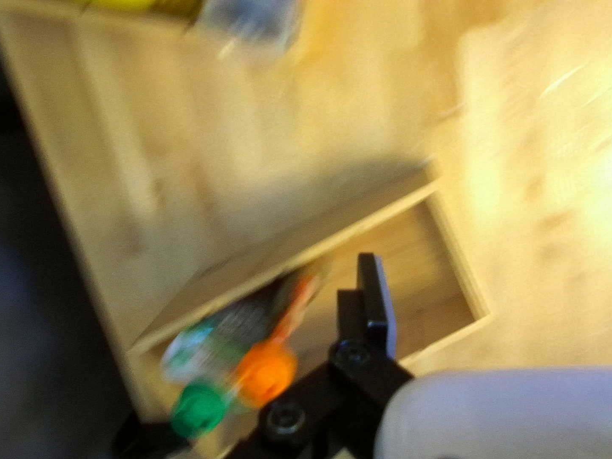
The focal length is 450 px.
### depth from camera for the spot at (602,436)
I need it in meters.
0.066 meters.

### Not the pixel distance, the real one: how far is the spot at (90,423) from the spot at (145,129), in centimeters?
46.0 centimeters.

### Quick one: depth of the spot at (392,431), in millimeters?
72 millimeters.

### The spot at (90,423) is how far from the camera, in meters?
0.636 meters.

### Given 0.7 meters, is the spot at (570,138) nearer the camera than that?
Yes.

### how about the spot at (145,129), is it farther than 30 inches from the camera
No.

